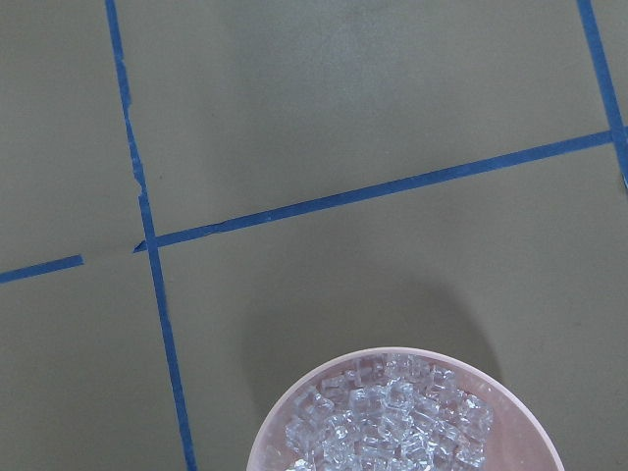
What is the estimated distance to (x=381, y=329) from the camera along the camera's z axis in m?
0.382

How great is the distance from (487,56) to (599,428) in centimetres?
31.0

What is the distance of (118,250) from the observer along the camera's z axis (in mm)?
424

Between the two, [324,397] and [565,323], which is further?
[565,323]

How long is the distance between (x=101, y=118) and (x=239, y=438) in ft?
1.057

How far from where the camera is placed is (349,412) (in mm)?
330

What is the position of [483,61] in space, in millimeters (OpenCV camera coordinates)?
(139, -143, 376)

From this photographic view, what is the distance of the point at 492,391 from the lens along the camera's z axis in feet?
0.944

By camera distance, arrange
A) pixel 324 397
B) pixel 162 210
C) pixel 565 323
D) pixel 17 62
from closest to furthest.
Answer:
1. pixel 324 397
2. pixel 565 323
3. pixel 162 210
4. pixel 17 62

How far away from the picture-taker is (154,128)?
0.422 metres

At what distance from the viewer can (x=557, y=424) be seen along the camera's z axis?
0.358m

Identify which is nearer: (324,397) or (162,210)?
(324,397)

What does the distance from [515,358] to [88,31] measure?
487 millimetres

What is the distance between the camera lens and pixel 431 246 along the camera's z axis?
0.378 metres

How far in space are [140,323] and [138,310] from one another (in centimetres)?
1.2

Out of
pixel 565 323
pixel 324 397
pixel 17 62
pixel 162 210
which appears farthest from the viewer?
pixel 17 62

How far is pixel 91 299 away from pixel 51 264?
5.5 centimetres

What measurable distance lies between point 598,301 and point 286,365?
258mm

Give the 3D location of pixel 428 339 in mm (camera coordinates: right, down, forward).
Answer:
(94, 87, 376)

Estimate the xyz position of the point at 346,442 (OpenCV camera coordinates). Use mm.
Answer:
(23, 153, 334)

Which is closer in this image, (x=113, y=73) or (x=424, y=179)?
(x=424, y=179)

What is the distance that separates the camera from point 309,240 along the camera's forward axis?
39.5cm

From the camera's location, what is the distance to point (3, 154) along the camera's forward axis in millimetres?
448
